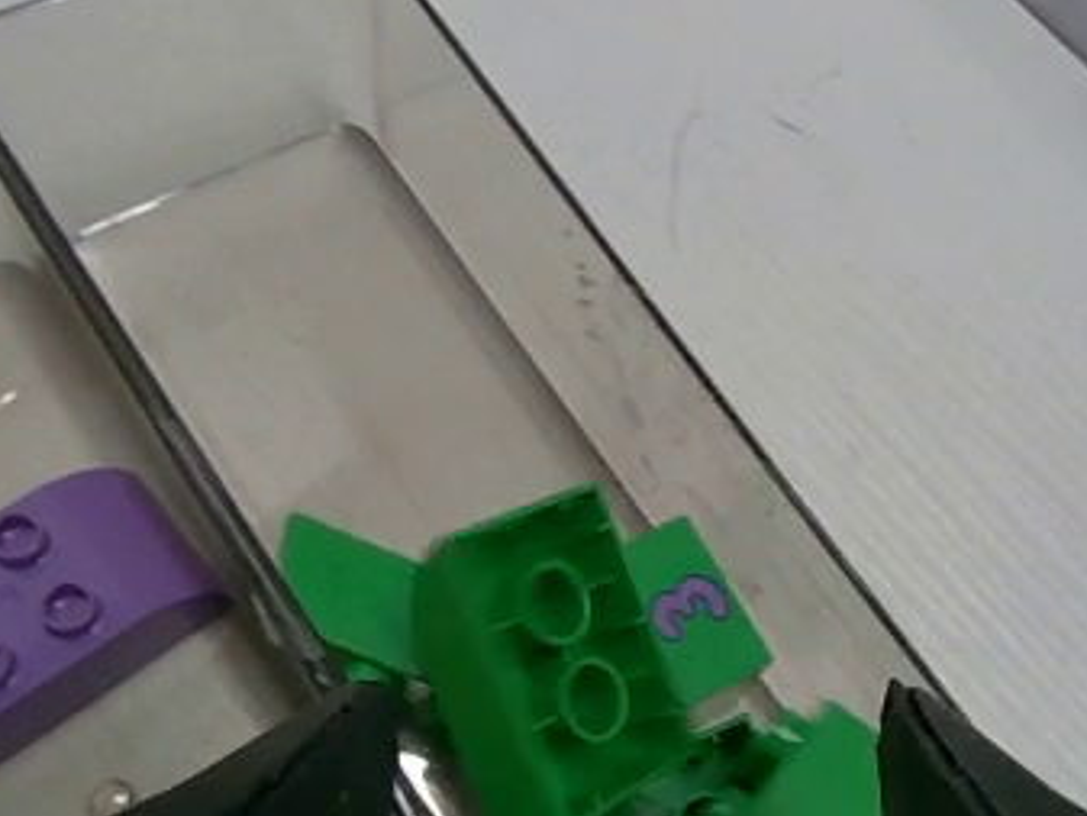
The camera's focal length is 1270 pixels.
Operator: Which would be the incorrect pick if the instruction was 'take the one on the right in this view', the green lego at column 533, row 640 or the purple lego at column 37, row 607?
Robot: the purple lego
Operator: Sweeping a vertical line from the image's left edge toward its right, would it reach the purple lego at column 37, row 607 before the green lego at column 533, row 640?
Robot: yes
